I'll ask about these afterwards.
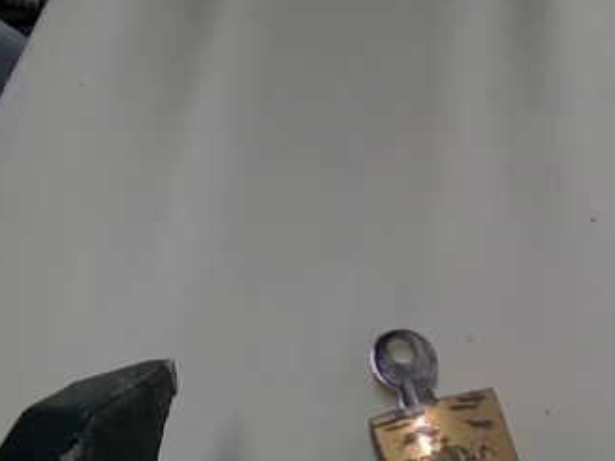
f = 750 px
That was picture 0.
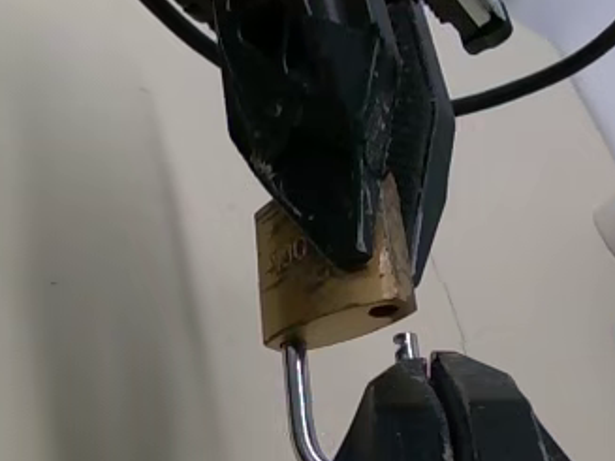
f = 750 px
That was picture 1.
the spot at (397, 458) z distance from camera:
6.9 cm.
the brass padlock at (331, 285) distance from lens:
11.0 cm.
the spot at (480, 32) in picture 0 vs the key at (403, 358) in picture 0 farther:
The spot at (480, 32) in picture 0.
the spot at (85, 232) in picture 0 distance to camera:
16.4 cm.
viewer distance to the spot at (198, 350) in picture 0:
14.6 cm.
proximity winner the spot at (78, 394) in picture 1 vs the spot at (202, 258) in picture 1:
The spot at (78, 394) in picture 1.
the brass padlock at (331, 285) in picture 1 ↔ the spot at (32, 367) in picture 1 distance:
15.5 cm.
